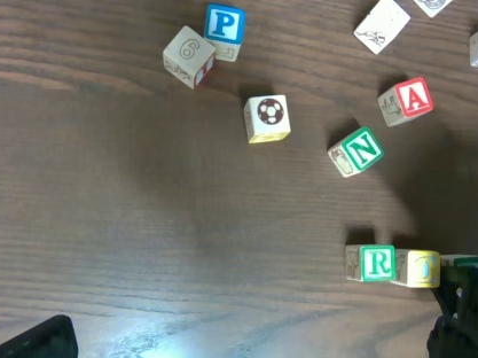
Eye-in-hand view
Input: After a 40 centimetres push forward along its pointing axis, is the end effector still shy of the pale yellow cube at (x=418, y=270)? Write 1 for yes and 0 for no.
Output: 0
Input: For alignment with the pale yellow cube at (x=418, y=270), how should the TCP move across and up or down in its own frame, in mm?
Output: Right: 141 millimetres, down: 110 millimetres
